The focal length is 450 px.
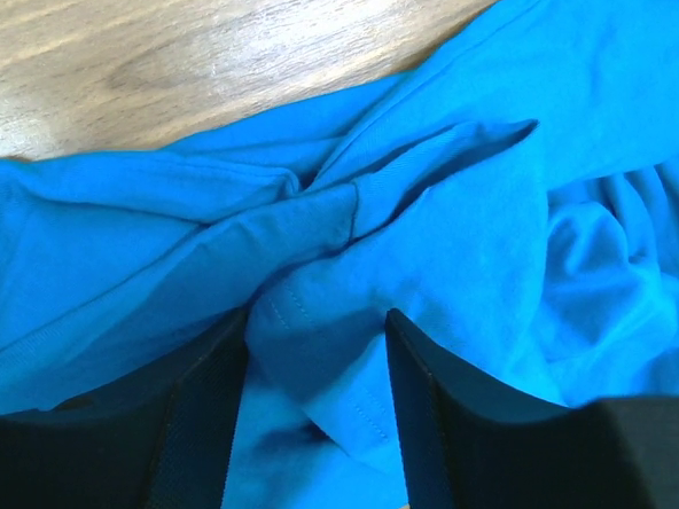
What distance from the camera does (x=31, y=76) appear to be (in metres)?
0.112

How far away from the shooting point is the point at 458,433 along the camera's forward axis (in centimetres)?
6.6

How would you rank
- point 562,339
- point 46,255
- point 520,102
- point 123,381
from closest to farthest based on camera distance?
point 123,381
point 46,255
point 520,102
point 562,339

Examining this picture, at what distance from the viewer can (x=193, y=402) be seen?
9.1 cm

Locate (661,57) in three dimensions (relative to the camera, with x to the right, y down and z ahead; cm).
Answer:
(12.5, -7.7, 17.6)

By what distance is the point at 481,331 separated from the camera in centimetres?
14.7

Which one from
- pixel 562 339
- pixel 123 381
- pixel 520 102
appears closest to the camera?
pixel 123 381

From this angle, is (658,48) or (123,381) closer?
(123,381)

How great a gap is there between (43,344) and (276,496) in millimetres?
96

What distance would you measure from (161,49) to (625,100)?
0.168 meters

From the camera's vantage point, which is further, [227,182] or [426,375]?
[227,182]

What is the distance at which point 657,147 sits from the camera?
0.188 m

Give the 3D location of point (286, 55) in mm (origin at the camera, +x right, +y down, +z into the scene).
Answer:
(-16, -61, 137)

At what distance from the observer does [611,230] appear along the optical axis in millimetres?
176

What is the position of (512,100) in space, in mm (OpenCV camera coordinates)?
(59, -53, 155)

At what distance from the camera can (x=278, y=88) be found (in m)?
0.138

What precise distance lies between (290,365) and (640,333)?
160 mm

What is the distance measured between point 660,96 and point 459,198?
4.41 inches

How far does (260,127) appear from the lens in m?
0.132

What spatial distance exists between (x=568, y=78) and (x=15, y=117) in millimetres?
176

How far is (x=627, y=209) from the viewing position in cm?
20.5

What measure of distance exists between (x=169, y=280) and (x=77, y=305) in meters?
0.023

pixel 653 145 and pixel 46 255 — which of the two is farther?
pixel 653 145
